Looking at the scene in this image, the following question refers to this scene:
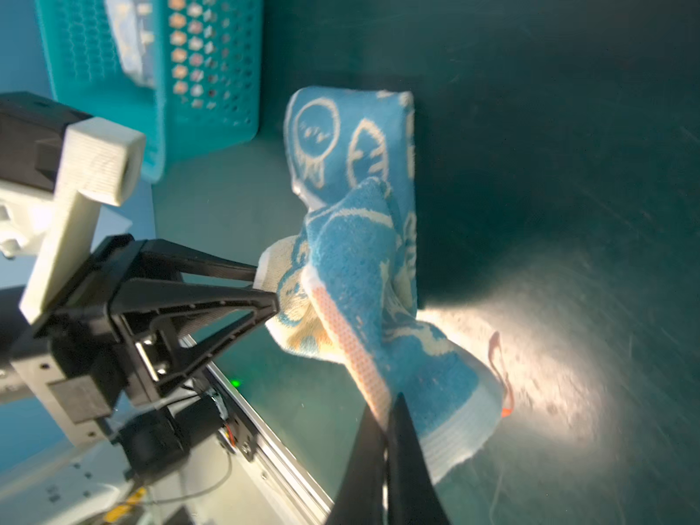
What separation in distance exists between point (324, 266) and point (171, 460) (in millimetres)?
512

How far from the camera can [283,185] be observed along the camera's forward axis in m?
0.32

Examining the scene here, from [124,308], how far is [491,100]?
22.4 centimetres

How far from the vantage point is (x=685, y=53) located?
113 millimetres

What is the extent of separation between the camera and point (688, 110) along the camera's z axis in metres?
0.12

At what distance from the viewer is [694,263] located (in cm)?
12.7

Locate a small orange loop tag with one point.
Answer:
(505, 392)

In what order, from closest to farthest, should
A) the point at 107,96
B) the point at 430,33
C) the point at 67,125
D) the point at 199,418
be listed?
the point at 67,125
the point at 430,33
the point at 107,96
the point at 199,418

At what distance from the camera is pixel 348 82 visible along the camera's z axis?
0.23 metres

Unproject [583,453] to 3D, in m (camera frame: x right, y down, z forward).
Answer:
(0.150, 0.114, 0.181)

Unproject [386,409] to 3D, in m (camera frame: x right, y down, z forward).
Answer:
(0.011, 0.039, 0.085)

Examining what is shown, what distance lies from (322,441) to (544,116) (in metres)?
0.39

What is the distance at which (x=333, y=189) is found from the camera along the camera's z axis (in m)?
0.23

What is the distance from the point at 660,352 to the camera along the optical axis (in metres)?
0.14

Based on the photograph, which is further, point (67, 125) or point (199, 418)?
point (199, 418)

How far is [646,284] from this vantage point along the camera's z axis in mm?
140

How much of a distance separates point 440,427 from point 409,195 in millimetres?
152

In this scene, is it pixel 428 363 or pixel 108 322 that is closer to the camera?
pixel 428 363
